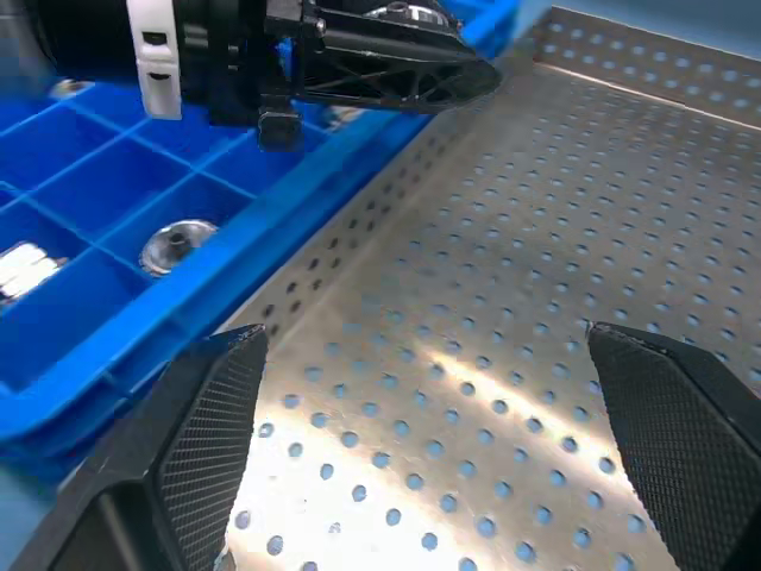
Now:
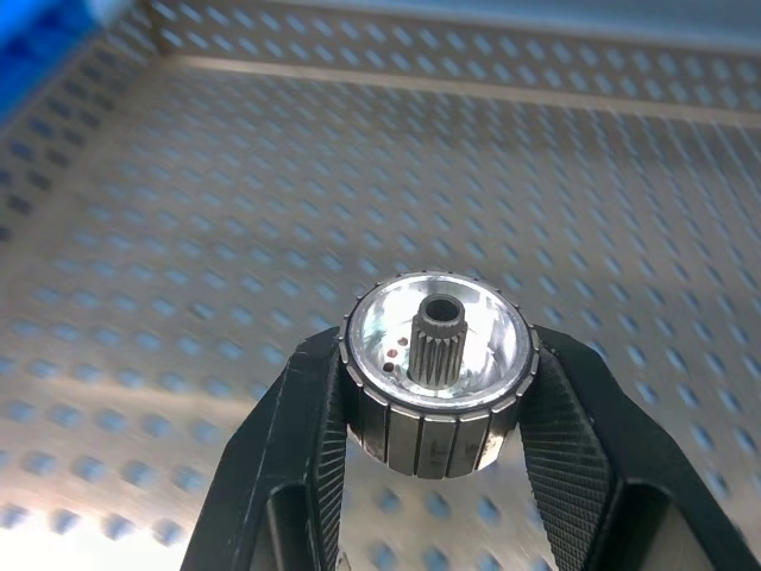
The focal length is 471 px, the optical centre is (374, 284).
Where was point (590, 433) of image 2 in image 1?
on the gripper
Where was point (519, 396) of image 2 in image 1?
on the gripper
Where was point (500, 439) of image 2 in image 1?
on the gripper
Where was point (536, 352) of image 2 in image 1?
on the gripper
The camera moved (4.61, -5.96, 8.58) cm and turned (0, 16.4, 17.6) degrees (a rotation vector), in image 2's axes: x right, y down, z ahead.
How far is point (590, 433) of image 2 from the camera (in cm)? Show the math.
Match in image 1: it moves with the camera, so can't triangulate
Depth by eye ≈ 6.4 cm
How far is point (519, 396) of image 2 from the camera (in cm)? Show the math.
Match in image 1: it moves with the camera, so can't triangulate
Depth by eye ≈ 7.8 cm
